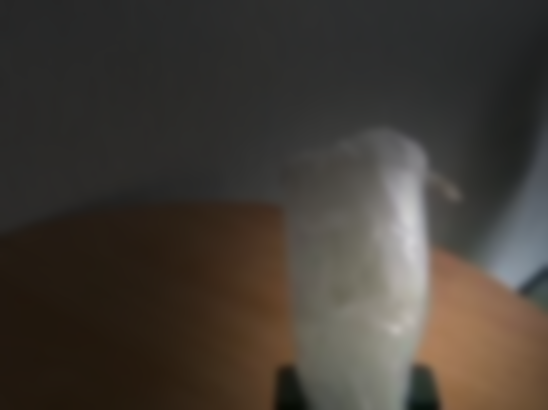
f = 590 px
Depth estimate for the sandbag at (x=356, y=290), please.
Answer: About 15.3 cm from the camera.
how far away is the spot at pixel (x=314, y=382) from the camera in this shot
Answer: 15.2 cm or so.
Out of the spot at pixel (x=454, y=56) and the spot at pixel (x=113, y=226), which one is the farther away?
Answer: The spot at pixel (x=454, y=56) is farther.
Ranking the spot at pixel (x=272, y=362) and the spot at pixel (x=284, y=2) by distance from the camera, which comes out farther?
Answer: The farther one is the spot at pixel (x=284, y=2).
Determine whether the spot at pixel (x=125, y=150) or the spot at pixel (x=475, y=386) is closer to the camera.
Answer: I'd say the spot at pixel (x=475, y=386).
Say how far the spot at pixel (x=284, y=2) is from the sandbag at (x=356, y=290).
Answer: About 51.4 cm apart.
